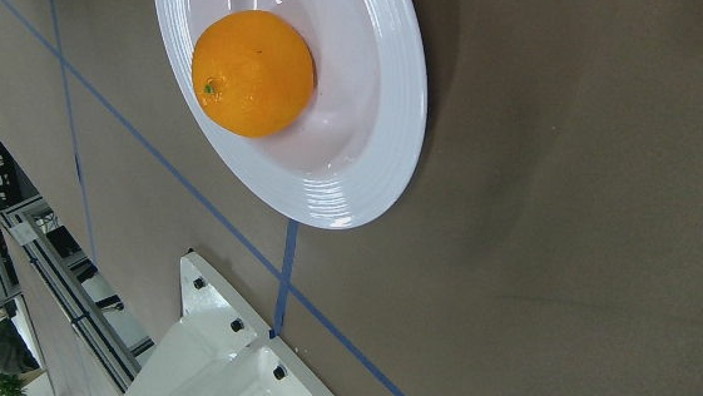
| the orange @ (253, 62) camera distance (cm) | 31.0 |
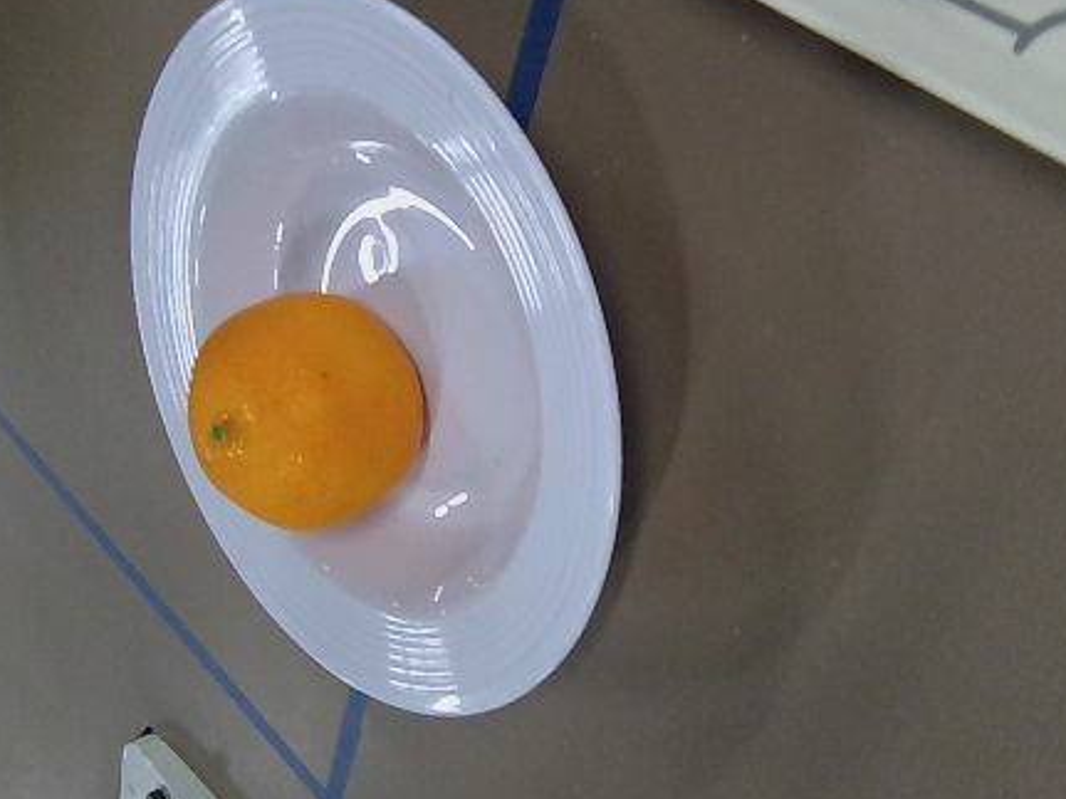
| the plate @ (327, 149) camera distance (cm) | 33.9 |
